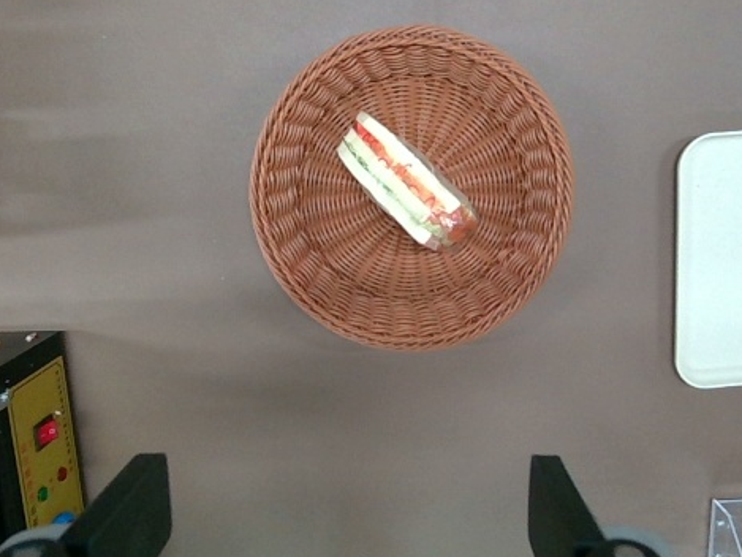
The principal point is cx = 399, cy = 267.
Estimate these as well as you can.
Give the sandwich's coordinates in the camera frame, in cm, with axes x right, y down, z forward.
[0.4, -7.2, 50.9]
